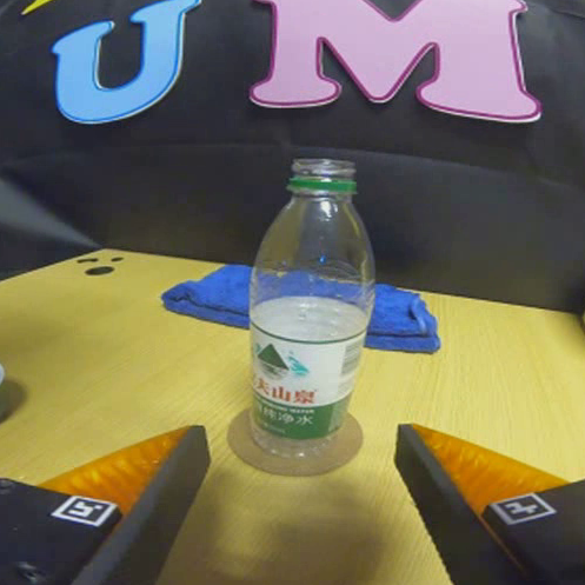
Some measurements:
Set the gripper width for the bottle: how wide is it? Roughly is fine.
6 cm
